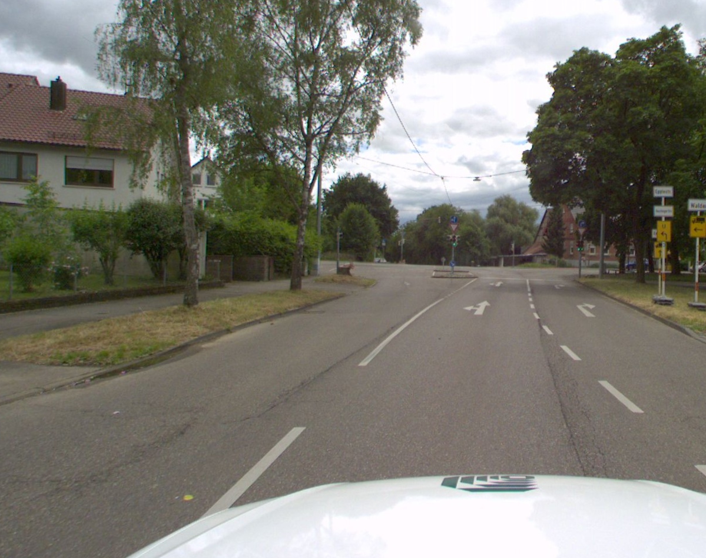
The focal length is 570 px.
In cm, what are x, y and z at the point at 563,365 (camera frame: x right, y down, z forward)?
(305, 124, 783)

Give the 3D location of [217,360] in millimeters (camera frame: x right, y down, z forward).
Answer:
(-1947, 1231, 9561)

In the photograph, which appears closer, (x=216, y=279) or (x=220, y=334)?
(x=220, y=334)

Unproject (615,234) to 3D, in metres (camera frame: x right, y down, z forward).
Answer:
(22.63, -3.74, 45.51)

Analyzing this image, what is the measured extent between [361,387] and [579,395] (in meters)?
2.57

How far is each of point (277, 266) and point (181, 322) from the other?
1902 centimetres

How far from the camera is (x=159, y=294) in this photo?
2031 cm

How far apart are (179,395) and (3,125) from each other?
28200mm

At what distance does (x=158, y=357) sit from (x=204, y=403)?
13.6 ft

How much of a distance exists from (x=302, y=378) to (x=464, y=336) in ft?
14.2

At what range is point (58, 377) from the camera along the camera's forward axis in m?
8.56

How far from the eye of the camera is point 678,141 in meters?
27.2

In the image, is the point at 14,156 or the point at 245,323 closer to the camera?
the point at 245,323

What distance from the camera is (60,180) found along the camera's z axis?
97.8 feet

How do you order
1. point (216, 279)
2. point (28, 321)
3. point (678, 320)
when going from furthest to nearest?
point (216, 279), point (28, 321), point (678, 320)

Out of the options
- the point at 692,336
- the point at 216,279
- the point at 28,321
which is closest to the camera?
the point at 692,336

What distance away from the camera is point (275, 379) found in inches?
309

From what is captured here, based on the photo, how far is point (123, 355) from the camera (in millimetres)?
9994

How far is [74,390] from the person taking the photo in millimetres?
7925

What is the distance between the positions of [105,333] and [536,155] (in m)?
26.0

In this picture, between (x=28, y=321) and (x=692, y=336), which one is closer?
(x=692, y=336)

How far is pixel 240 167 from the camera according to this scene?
64.7 ft

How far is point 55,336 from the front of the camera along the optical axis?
11.3 m
